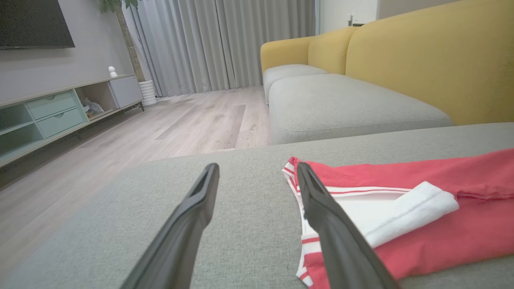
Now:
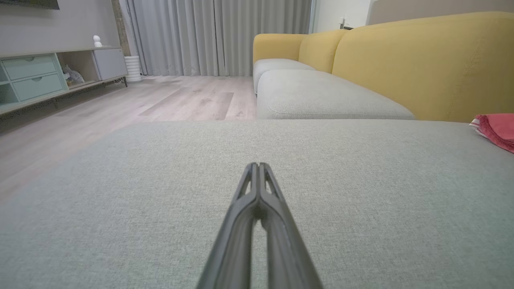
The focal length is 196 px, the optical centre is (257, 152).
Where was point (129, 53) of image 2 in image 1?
[143, 78]
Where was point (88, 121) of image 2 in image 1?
[109, 150]
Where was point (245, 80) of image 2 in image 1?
[256, 89]
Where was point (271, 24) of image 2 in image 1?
[276, 30]
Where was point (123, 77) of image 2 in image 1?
[140, 102]
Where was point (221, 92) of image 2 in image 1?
[233, 105]
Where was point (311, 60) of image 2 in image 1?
[321, 62]
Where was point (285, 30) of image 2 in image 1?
[291, 34]
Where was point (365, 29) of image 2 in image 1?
[377, 23]
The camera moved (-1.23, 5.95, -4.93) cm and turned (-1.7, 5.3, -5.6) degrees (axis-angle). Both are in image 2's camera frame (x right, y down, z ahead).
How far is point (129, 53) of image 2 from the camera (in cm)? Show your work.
Match in image 1: (143, 78)
Lens distortion: small
With the camera's turn undone = (143, 78) rotated by (1.7, -5.3, 5.6) degrees = (124, 54)
Disparity in x = 124 - 129 = -5 px, too small to triangulate
Depth by eye ≈ 280.1 cm
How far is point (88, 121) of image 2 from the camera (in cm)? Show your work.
Match in image 1: (109, 150)
Lens distortion: small
With the camera's turn undone = (109, 150) rotated by (1.7, -5.3, 5.6) degrees = (79, 127)
Disparity in x = 79 - 88 = -9 px, too small to triangulate
Depth by eye ≈ 146.5 cm
